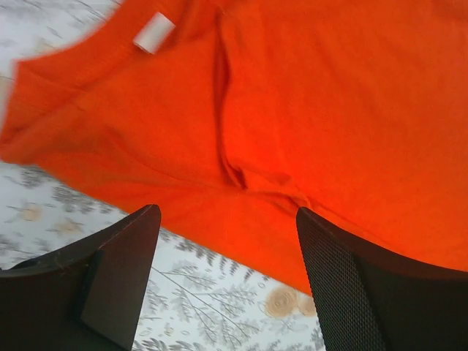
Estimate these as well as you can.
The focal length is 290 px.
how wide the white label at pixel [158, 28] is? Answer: Approx. 1.6 cm
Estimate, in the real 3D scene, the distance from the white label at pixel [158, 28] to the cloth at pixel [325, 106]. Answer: Approx. 15.9 cm
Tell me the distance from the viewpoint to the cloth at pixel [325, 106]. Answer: Approx. 26.5 cm
